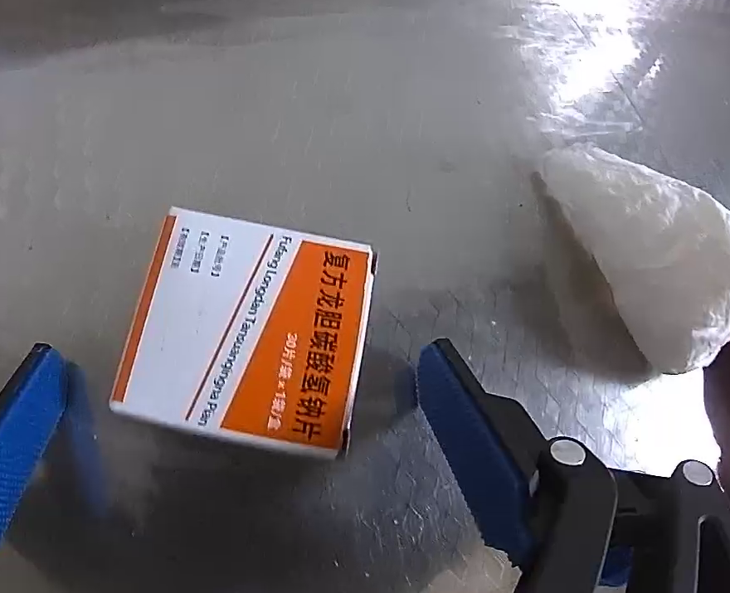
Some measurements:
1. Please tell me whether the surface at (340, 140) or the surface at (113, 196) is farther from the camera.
The surface at (340, 140).
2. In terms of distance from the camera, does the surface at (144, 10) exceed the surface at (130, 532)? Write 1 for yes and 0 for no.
1
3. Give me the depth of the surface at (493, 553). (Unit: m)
0.12 m.
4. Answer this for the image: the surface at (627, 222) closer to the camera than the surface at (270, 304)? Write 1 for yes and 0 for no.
0
